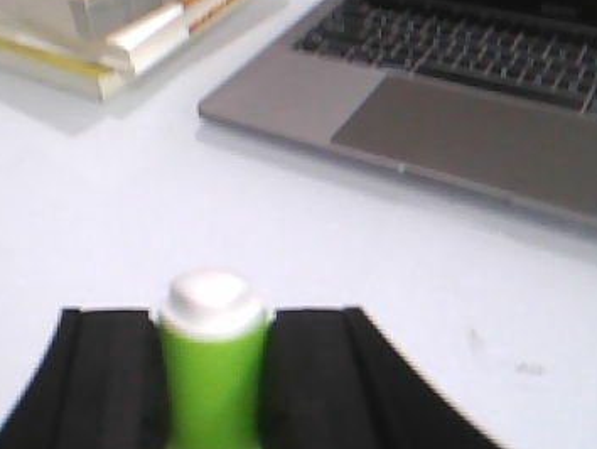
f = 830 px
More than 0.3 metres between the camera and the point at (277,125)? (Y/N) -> Y
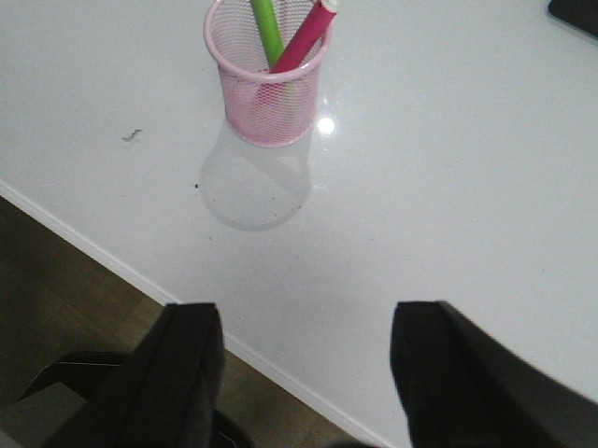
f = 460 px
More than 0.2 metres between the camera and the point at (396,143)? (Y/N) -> Y
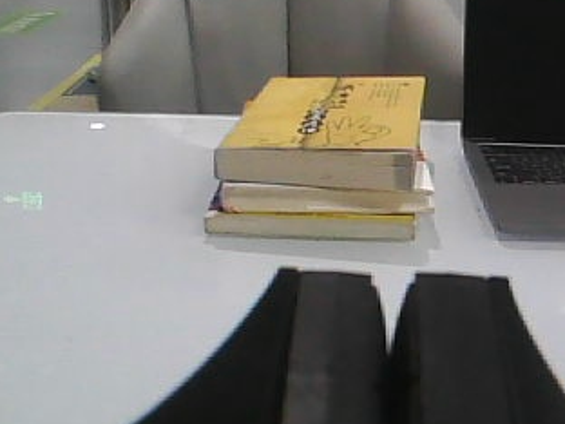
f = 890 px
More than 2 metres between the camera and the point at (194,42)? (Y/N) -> N
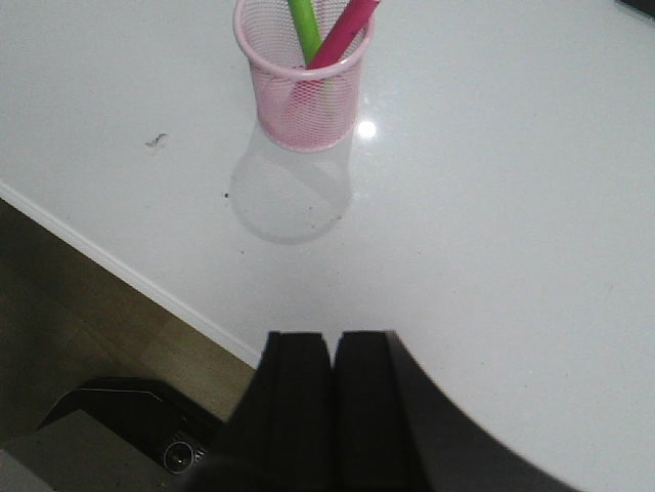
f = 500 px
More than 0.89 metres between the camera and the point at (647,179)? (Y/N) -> N
